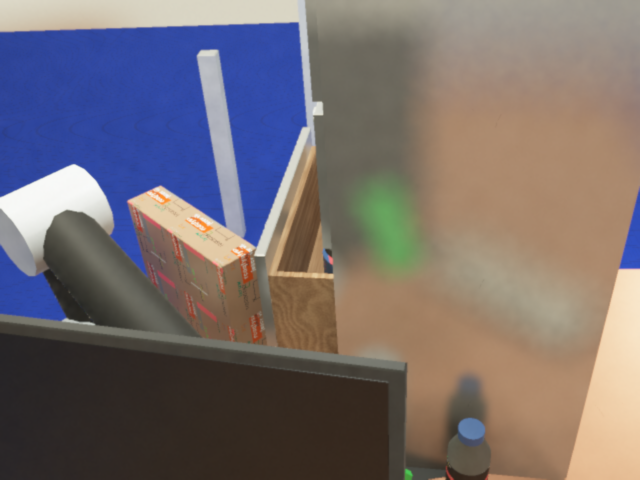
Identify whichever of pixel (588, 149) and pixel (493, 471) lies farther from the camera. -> It's pixel (493, 471).
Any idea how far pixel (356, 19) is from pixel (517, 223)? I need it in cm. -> It comes to 24.6 cm.
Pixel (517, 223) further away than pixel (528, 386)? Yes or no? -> no
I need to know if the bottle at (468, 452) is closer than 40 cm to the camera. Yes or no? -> no
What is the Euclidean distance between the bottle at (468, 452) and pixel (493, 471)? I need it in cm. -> Just about 12.0 cm.
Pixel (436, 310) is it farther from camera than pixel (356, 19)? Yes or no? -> yes
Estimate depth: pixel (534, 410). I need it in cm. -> Roughly 78.1 cm.
